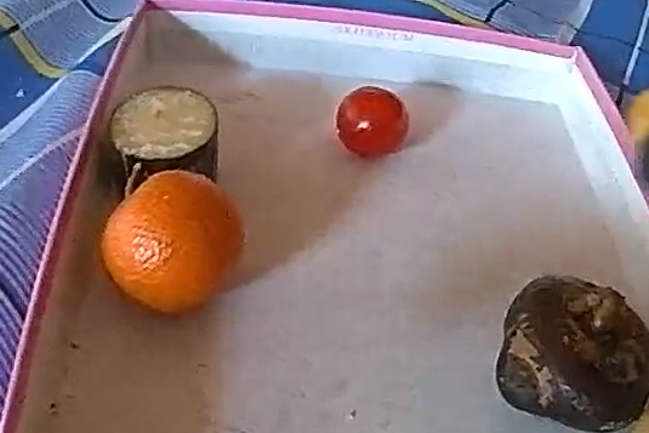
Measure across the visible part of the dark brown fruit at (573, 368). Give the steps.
Actual span ≈ 4.0 cm
Endpoints: (559, 423), (597, 283)
Span in pixels = √((597 − 559)² + (423 − 283)²) = 145 px
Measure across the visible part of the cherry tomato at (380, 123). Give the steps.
Actual span ≈ 2.7 cm
Endpoints: (335, 123), (409, 123)
Span in pixels = 409 − 335 = 74 px
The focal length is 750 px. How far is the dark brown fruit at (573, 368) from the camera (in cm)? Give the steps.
Distance from the camera = focal length × actual span ÷ span in pixels = 750 × 4.0 ÷ 145 = 20.7 cm
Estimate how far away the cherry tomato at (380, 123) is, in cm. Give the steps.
Distance from the camera = focal length × actual span ÷ span in pixels = 750 × 2.7 ÷ 74 = 27.4 cm
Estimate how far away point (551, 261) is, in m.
0.248
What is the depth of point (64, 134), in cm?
24.3
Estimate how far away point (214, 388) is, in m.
0.199
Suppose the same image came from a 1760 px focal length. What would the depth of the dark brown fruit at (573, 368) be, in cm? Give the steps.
Distance from the camera = focal length × actual span ÷ span in pixels = 1760 × 4.0 ÷ 145 = 48.6 cm
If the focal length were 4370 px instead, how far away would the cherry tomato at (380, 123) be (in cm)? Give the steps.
Distance from the camera = focal length × actual span ÷ span in pixels = 4370 × 2.7 ÷ 74 = 159.4 cm
